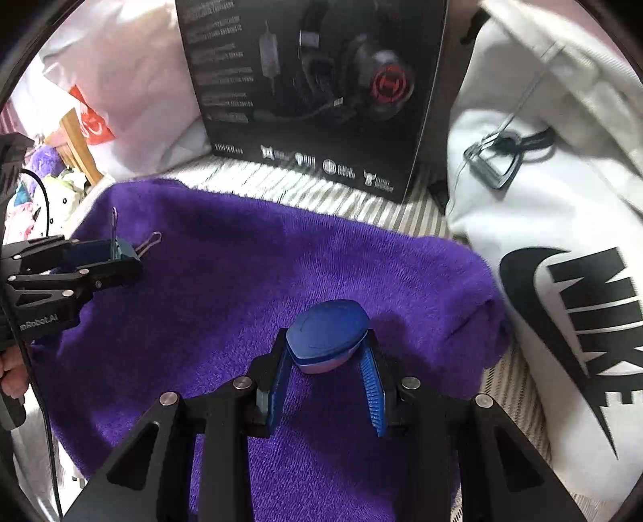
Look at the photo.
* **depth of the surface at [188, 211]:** 15.4cm
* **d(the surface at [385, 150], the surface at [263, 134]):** 10.6cm
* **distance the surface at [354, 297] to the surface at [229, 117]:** 19.1cm
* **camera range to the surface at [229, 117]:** 17.9cm
